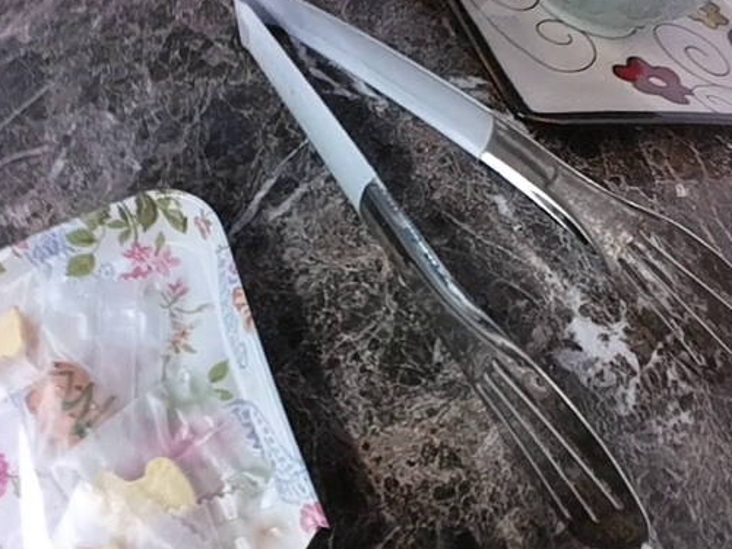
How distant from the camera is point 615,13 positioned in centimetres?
17.6

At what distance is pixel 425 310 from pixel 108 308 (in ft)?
0.311

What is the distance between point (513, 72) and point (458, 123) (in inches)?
1.48

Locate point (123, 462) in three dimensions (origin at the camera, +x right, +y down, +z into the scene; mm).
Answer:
(-64, 49, 115)

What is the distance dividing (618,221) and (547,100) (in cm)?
5.1

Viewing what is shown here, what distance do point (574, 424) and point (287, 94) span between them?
140mm

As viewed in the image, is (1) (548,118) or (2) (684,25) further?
(2) (684,25)

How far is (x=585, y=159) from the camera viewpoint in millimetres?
175

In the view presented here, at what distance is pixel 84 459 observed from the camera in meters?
0.115

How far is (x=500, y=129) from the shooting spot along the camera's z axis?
0.160 metres

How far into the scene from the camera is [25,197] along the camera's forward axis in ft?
0.536

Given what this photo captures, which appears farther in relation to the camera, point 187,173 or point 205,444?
point 187,173

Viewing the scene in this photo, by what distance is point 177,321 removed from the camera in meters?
0.136

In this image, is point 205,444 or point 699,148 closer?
point 205,444

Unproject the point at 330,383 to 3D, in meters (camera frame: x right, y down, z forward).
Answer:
(-0.010, 0.030, 0.134)

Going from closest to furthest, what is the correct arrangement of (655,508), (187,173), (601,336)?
(655,508) < (601,336) < (187,173)

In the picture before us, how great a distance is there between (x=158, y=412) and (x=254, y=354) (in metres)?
0.034

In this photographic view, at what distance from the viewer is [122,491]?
0.366 feet

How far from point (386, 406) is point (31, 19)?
293mm

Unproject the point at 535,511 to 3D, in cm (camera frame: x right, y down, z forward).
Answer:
(4.5, 6.3, 11.8)

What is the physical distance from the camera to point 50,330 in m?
0.132

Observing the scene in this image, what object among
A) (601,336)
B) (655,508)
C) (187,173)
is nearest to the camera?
(655,508)

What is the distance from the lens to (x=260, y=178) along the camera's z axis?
16.6 centimetres
